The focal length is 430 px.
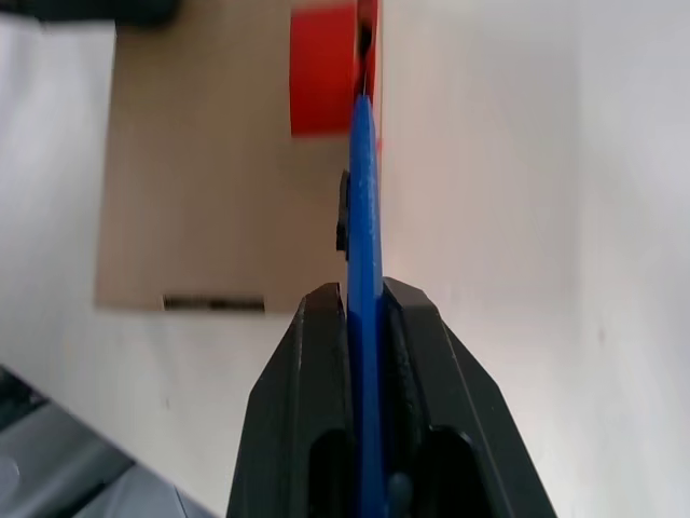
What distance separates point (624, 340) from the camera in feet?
0.550

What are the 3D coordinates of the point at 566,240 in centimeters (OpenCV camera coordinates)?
(9.6, -0.7, 17.6)

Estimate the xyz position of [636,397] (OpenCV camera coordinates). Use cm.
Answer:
(11.9, 5.6, 16.5)

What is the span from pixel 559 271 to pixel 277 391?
152 millimetres

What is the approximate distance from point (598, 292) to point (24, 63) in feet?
1.086

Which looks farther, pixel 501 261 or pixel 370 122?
pixel 501 261

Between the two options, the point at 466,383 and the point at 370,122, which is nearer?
the point at 466,383

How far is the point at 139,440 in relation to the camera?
0.208 m

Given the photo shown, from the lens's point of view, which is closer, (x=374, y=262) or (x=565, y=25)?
(x=374, y=262)

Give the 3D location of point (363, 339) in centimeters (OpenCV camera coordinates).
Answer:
(0.5, 1.4, 7.1)

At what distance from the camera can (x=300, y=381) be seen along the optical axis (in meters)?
0.061

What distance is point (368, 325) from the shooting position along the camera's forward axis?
0.073 m

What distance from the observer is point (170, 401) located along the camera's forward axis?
0.206m

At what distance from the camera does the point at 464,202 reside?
18.4 cm

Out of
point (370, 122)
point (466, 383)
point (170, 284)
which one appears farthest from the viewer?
point (170, 284)

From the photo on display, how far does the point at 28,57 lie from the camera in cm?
25.0

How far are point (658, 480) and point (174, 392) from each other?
0.210 meters

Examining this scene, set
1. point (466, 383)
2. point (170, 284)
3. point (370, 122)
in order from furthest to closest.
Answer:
1. point (170, 284)
2. point (370, 122)
3. point (466, 383)

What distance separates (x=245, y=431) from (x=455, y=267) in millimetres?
141

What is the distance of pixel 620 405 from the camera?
0.165 meters

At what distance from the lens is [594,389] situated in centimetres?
16.8

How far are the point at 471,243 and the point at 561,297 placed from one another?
0.139 ft

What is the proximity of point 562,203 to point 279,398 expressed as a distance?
16.2 cm
